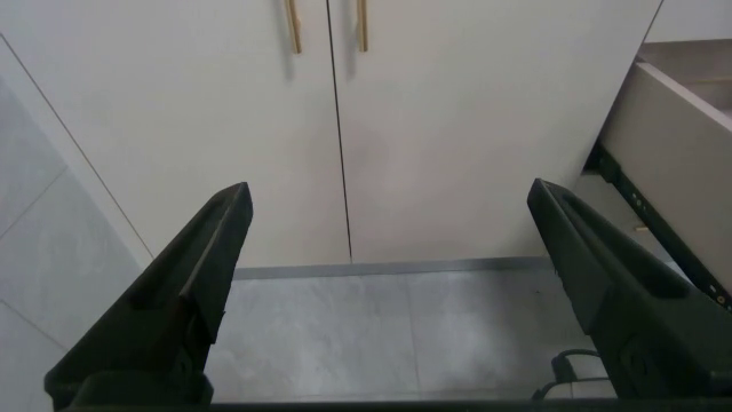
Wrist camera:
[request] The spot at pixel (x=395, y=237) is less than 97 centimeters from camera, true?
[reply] yes
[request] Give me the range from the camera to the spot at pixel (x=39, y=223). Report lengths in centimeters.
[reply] 51.5 centimeters
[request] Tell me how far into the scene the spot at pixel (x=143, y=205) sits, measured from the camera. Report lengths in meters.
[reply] 0.625 meters
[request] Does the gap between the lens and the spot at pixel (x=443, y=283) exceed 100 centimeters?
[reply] no
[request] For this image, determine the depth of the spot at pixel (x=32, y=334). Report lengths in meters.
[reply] 0.502 meters
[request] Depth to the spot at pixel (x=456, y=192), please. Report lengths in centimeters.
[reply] 64.1 centimeters
